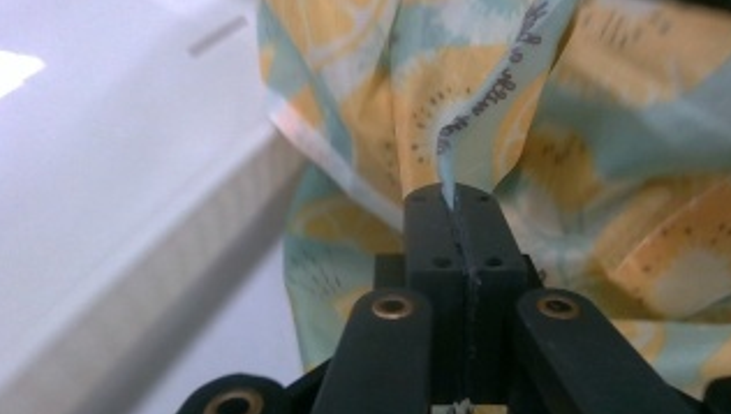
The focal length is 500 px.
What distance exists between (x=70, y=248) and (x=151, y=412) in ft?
0.184

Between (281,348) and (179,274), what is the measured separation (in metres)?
0.038

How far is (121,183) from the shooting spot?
0.556 ft

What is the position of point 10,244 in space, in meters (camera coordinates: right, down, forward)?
(-0.103, 0.011, 0.153)

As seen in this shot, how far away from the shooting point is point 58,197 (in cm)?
16.4

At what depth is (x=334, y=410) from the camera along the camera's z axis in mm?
54

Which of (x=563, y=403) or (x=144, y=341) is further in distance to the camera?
(x=144, y=341)

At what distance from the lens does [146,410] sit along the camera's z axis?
13.3 centimetres

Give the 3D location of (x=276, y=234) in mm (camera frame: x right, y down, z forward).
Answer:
(-29, 9, 167)

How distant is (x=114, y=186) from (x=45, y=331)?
4.9cm

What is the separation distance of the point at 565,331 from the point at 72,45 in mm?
212

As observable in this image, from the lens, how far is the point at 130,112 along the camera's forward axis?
18.7cm

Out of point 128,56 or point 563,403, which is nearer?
point 563,403

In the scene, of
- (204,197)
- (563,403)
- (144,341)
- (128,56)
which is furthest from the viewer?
(128,56)

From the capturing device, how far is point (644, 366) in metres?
0.057

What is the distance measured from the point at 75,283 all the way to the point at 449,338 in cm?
11.8

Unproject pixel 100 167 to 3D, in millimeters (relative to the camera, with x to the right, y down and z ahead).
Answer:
(-88, -13, 172)

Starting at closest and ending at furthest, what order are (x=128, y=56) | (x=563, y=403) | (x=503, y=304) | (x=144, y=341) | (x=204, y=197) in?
(x=563, y=403), (x=503, y=304), (x=144, y=341), (x=204, y=197), (x=128, y=56)

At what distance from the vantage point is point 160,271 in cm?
15.4

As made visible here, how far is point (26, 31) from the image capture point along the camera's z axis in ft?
0.665

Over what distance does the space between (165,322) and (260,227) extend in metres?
0.040

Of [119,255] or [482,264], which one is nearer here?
[482,264]

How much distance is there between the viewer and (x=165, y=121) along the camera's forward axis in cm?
18.7
